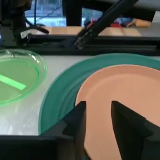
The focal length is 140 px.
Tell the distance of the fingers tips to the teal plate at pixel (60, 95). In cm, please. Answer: 9.2 cm
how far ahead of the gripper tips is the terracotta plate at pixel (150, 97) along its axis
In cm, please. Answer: 10.3 cm
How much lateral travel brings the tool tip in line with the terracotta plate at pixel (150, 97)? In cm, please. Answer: 9.0 cm to the right
